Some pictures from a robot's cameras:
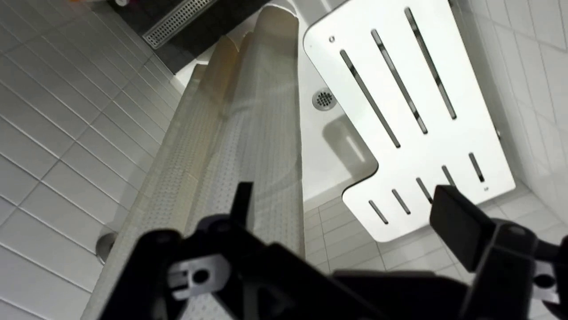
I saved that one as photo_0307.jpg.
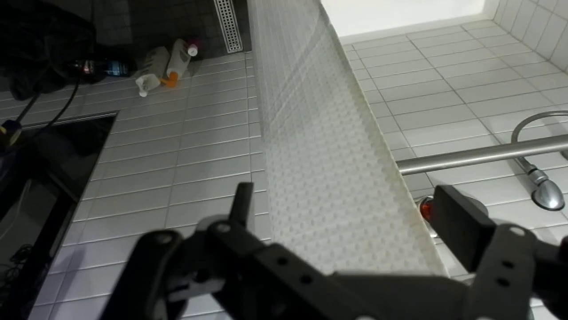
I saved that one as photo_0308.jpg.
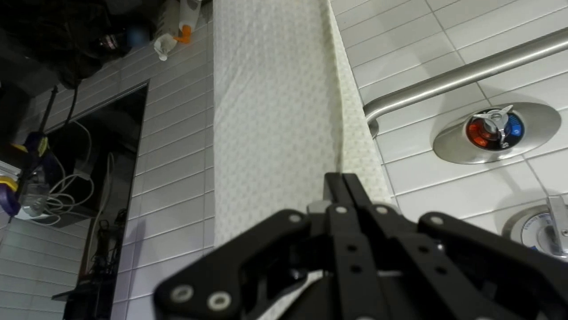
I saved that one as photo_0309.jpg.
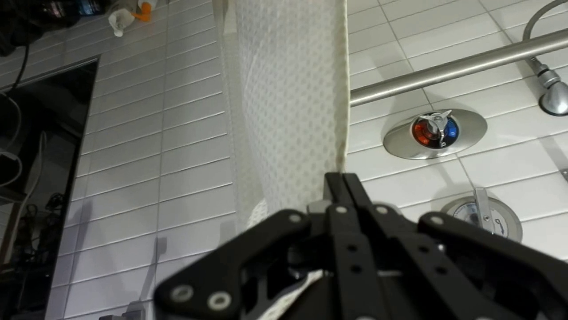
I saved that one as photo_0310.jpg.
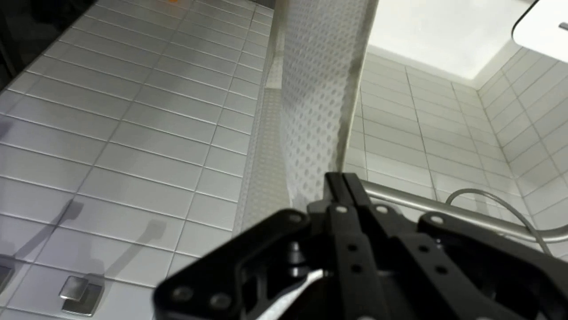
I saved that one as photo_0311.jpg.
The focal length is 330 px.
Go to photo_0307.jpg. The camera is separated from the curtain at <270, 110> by 54.9 centimeters.
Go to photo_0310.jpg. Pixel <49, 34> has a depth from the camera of 136.9 centimeters.
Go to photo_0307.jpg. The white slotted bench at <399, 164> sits 108.8 centimeters from the camera.
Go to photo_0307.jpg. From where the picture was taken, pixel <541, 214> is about 102.2 centimeters away.
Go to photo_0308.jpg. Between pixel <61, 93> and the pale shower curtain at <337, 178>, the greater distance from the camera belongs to pixel <61, 93>.
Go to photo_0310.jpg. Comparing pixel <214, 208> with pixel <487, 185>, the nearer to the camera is pixel <487, 185>.
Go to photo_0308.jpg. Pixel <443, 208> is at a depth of 15.0 centimeters.
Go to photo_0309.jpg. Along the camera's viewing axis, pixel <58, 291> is 163.7 centimeters out.
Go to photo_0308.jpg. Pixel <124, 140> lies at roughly 111.2 centimeters from the camera.
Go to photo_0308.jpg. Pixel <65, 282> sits 73.8 centimeters from the camera.
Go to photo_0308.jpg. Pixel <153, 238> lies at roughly 10.3 centimeters from the camera.
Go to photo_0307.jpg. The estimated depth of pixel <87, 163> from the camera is 77.5 centimeters.
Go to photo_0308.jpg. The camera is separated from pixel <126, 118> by 121.0 centimeters.
